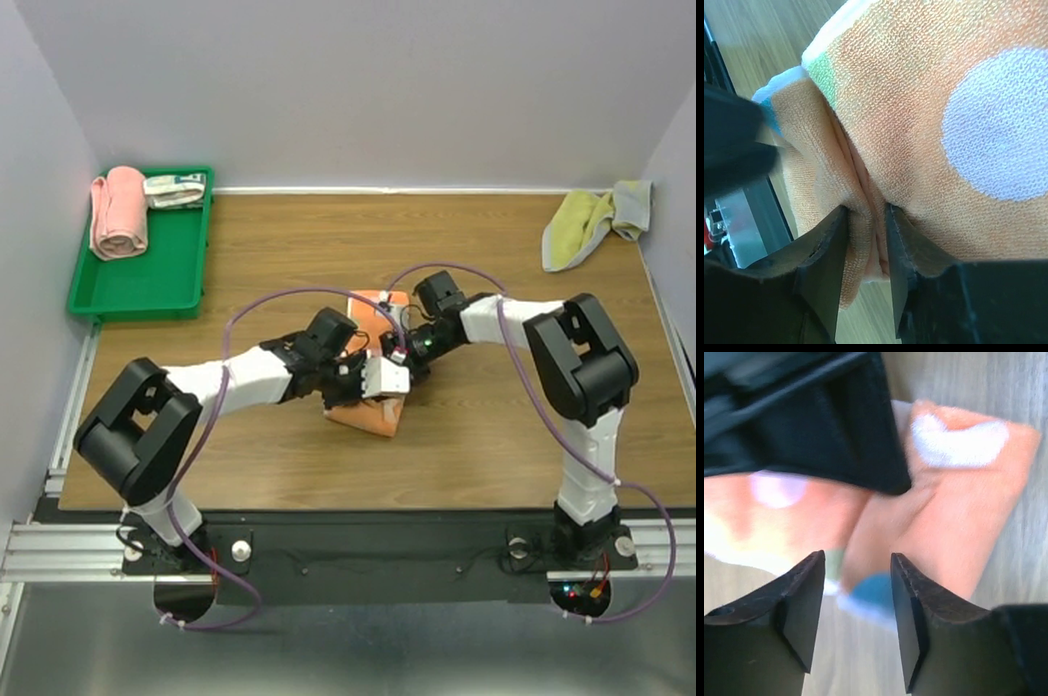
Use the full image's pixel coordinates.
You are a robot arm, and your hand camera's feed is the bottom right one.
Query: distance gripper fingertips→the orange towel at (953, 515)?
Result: 54 millimetres
